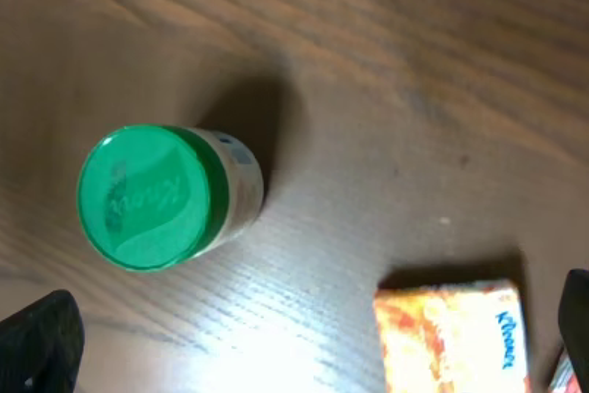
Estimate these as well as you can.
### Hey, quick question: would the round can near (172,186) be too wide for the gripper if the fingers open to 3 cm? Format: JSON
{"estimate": true}

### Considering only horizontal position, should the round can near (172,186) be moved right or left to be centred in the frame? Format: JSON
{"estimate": "right"}

